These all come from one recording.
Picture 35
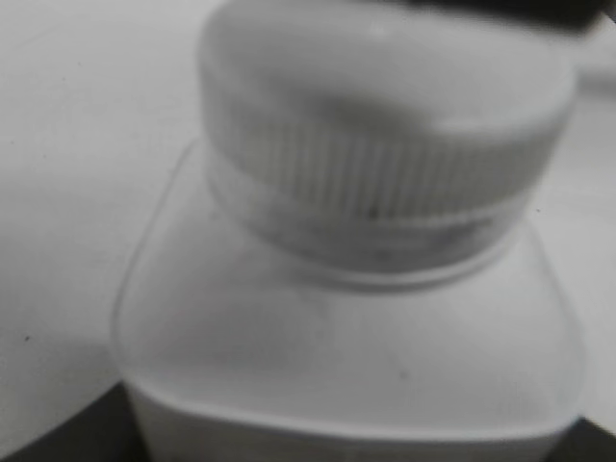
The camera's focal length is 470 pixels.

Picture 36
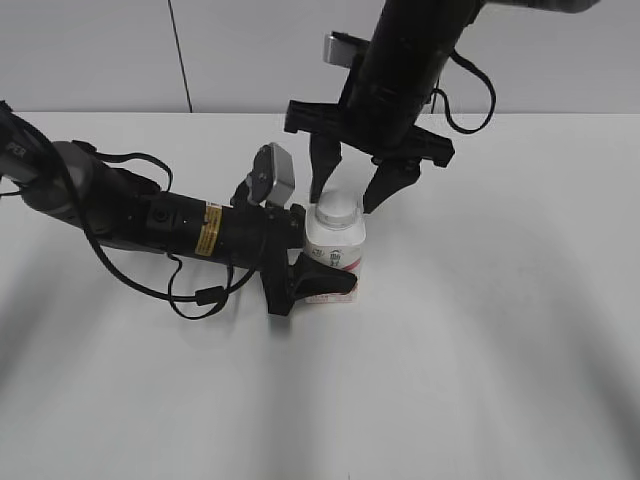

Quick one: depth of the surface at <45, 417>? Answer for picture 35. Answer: roughly 13.7 cm
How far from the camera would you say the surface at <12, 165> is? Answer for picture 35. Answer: roughly 21.4 cm
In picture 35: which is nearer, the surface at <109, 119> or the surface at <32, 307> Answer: the surface at <32, 307>
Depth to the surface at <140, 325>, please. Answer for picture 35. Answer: roughly 15.9 cm
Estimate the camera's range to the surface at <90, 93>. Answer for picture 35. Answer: roughly 25.9 cm
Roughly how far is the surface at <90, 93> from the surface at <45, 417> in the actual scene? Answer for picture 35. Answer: roughly 17.9 cm
